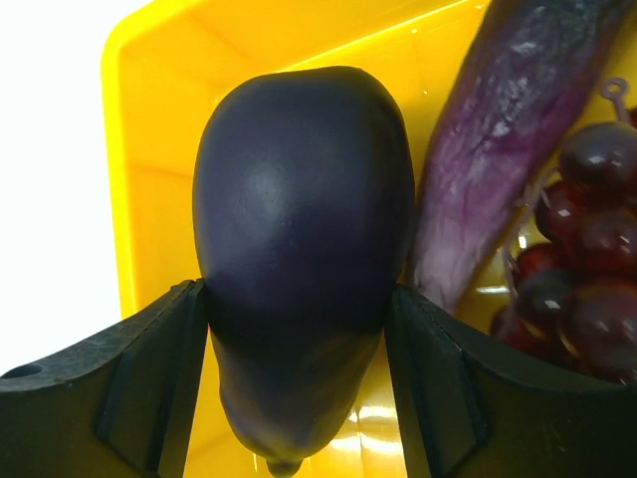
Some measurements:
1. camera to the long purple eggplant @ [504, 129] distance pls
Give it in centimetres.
Looks like 13.3 centimetres.
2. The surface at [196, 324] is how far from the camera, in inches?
5.0 inches, roughly.
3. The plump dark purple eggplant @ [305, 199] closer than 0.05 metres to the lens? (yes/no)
No
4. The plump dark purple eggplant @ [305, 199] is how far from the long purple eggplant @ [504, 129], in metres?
~0.068 metres
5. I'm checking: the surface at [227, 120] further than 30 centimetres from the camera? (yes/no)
No
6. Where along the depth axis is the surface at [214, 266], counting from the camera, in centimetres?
Around 12.4 centimetres.
